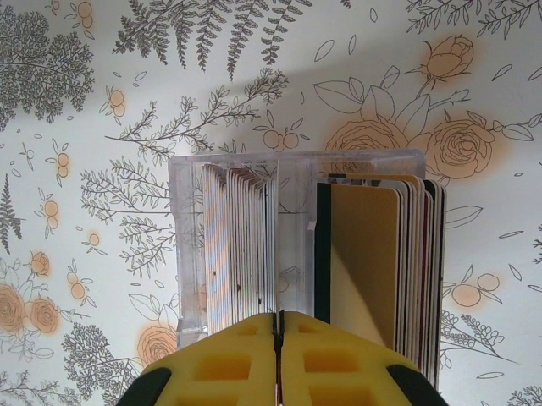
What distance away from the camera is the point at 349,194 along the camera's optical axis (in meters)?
0.10

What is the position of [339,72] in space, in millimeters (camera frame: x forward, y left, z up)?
(160, -32, 63)

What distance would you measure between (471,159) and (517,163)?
1.8cm

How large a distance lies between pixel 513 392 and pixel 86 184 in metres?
0.26

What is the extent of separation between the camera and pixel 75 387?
242 millimetres

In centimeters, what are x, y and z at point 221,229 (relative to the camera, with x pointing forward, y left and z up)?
(12.2, 1.9, -1.0)

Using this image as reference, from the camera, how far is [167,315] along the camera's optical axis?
0.682 feet

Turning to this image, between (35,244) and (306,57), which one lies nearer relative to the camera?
(306,57)

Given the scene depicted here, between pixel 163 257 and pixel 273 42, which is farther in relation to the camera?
pixel 163 257

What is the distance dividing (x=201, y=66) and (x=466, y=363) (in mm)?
202

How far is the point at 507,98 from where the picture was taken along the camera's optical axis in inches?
5.45

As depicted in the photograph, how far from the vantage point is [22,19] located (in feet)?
0.73

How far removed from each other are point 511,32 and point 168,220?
0.19 metres

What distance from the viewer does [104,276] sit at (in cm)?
22.2

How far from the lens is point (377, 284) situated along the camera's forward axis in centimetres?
9.4

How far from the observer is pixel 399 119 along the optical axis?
0.502 ft

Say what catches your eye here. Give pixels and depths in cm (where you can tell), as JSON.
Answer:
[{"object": "clear rack", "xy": [296, 165]}, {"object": "credit cards", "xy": [364, 254], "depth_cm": 9.9}]

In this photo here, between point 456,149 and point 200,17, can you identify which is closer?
point 456,149
